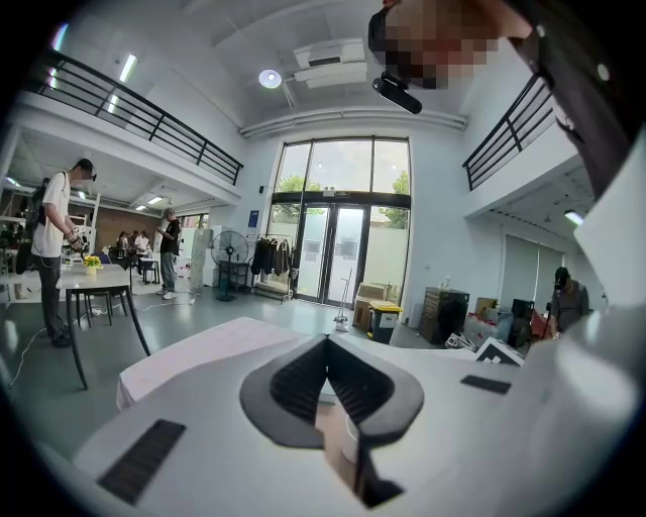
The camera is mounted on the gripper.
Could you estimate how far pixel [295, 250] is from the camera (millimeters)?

Approximately 3679 mm.

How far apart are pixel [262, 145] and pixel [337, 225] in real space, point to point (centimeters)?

About 339.1 cm.

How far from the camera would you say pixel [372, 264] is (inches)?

Approximately 128.1 in.

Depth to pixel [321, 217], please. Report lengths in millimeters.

3575 mm, roughly.

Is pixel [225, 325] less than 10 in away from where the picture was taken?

No

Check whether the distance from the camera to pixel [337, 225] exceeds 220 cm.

Yes

